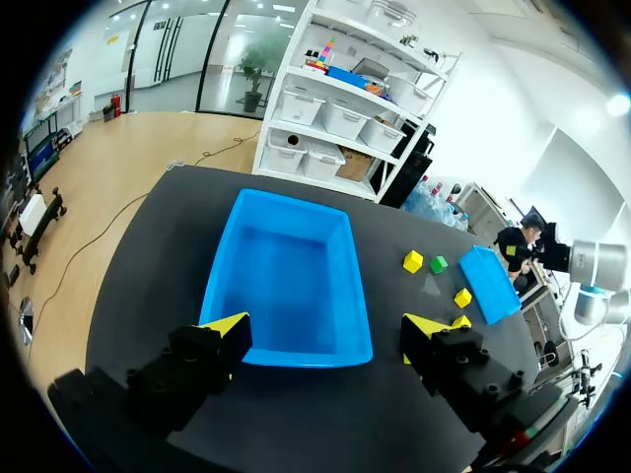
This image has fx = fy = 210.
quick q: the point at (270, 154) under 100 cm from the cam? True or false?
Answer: False
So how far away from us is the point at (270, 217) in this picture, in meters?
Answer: 0.317 m
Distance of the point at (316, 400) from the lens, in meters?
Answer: 0.193 m
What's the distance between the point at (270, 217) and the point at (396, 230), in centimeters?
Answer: 32.2 cm
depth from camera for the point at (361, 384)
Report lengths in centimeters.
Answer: 22.4 cm
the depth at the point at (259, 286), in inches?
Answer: 10.5 in
